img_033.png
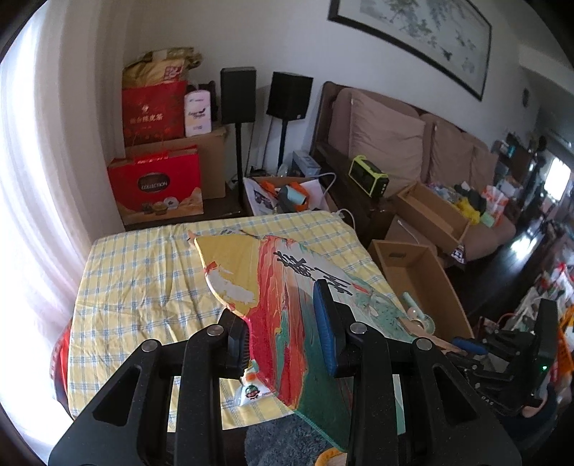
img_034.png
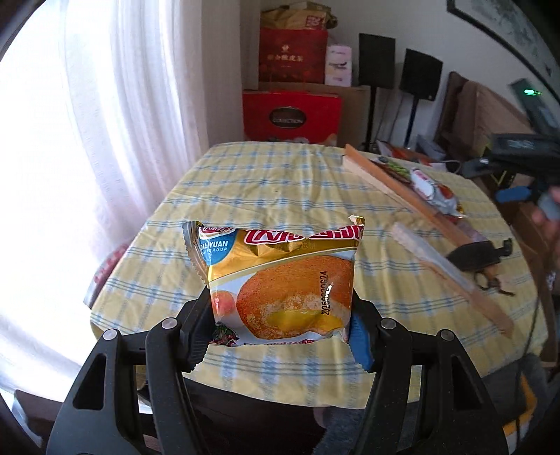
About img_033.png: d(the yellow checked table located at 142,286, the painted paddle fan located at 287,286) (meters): 0.33
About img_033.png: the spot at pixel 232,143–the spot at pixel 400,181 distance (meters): 0.87
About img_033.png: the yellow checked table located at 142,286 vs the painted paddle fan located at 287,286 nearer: painted paddle fan
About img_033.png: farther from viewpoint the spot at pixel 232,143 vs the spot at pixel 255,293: spot at pixel 232,143
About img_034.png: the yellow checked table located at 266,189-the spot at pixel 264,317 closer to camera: spot at pixel 264,317
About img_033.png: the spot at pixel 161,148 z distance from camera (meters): 0.63
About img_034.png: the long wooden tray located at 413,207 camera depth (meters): 0.25
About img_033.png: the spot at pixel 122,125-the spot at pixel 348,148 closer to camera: spot at pixel 122,125
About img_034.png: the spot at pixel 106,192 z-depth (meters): 0.33
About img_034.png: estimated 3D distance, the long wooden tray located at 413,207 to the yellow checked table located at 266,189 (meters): 0.20
